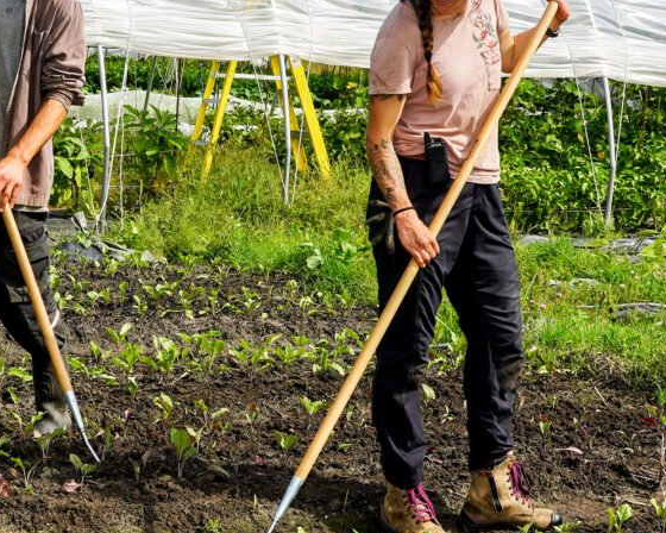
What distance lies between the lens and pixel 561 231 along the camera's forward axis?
1189cm

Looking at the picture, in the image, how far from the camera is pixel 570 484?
197 inches

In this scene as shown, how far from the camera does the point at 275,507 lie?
4.45 meters

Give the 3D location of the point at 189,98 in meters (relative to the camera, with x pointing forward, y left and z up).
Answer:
(18.11, 1.88, 2.20)

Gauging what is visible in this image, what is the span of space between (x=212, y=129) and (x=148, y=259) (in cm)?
325

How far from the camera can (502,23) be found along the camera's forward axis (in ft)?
14.2

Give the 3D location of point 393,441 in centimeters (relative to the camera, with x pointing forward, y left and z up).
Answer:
(419, -18, -53)

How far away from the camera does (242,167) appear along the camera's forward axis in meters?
11.3

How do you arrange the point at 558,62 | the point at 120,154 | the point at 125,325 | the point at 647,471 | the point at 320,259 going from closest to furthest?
the point at 647,471, the point at 125,325, the point at 320,259, the point at 120,154, the point at 558,62

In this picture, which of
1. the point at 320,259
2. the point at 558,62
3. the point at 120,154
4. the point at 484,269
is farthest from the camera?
the point at 558,62

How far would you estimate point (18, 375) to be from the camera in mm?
5762

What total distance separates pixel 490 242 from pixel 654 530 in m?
1.12

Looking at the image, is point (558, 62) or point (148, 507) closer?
point (148, 507)

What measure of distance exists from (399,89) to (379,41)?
0.57ft

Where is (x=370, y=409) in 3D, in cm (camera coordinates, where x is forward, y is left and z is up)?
(567, -15, -59)

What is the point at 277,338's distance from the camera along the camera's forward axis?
21.5ft

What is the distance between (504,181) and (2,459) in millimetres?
7853

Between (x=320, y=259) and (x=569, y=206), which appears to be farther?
(x=569, y=206)

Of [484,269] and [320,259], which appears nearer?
[484,269]

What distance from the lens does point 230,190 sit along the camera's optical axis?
10655 mm

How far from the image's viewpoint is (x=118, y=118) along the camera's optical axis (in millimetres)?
10498

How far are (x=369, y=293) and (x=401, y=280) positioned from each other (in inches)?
158

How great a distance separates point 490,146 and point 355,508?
49.4 inches
